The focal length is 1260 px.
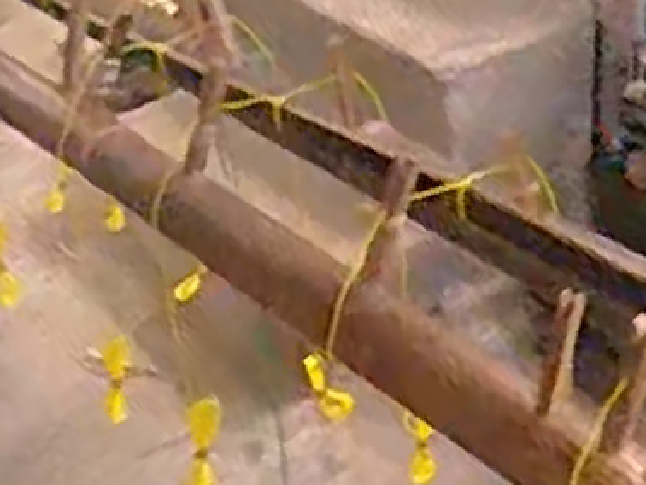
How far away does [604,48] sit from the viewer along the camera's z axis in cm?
205.1

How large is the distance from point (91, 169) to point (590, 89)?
1226 mm

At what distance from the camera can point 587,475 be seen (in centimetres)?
61.7

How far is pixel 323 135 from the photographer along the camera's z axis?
943 mm

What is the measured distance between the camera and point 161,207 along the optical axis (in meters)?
0.89

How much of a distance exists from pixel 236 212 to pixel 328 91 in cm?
11.1

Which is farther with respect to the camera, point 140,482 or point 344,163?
point 140,482

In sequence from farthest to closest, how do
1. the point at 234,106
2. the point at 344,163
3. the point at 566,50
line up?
1. the point at 566,50
2. the point at 344,163
3. the point at 234,106

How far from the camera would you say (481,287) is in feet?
2.67

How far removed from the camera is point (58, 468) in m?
1.85

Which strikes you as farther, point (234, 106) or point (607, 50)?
point (607, 50)

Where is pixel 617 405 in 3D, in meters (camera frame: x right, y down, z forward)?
(0.142, 0.079, 0.605)

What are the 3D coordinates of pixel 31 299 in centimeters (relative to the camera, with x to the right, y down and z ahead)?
(-46.4, 9.0, 204.4)

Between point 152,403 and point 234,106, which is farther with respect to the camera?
point 152,403

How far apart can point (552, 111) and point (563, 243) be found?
1.38 m

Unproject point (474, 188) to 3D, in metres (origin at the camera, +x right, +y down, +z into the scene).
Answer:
(0.092, -0.033, 0.763)

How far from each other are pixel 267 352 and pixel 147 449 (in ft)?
0.82

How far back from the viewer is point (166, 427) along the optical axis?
1926 mm

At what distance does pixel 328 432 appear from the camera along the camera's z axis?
5.897 ft

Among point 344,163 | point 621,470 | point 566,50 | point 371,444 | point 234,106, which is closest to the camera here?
point 621,470

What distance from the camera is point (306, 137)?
93.8cm

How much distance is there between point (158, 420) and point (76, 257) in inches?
11.60

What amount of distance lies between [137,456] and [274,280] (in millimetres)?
957
